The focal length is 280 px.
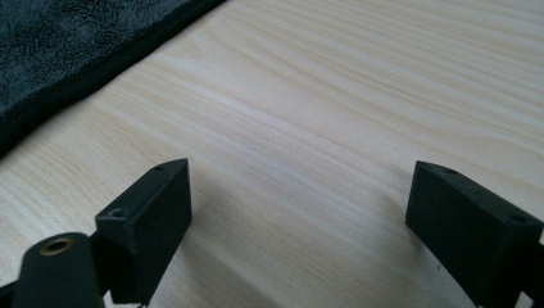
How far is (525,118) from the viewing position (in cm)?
12.4

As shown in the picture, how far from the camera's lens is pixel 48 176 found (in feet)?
0.36

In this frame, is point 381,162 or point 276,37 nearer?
point 381,162

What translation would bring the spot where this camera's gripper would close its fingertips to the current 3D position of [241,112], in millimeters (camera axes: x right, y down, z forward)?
(-22, -25, 13)

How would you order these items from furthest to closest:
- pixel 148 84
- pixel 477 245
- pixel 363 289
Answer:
pixel 148 84 > pixel 363 289 > pixel 477 245

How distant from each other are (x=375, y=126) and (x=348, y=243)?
0.05 meters

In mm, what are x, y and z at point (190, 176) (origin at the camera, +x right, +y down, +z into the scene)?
(-32, 9, 110)

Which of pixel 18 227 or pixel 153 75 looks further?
pixel 153 75

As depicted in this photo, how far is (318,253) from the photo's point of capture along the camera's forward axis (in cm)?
9.5

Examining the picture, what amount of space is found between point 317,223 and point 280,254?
0.02 metres

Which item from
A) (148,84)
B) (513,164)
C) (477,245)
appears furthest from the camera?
(148,84)

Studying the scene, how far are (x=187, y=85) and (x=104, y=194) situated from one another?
0.06 m

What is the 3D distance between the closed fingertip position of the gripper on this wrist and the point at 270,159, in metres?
0.01

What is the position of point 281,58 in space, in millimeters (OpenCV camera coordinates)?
(5, -49, 142)

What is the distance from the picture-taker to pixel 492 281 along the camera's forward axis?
6.1 centimetres

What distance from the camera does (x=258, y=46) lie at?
5.75 inches

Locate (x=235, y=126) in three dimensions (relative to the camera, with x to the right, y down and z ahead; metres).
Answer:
(-0.016, -0.012, 0.121)

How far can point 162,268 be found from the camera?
6.9 cm

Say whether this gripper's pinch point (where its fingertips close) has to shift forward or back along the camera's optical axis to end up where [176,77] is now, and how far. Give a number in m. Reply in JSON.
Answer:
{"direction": "forward", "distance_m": 0.023}

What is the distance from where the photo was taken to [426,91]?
131mm

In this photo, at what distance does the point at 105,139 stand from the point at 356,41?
13.1 cm

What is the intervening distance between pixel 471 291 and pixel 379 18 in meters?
0.14

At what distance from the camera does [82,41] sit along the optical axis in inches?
5.45

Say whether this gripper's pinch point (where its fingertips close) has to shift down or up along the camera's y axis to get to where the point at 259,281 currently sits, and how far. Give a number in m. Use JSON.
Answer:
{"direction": "down", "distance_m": 0.035}

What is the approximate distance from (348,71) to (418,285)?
9.7 centimetres

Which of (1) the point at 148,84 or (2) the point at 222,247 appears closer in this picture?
(2) the point at 222,247

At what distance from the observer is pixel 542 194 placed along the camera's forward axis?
0.11 metres
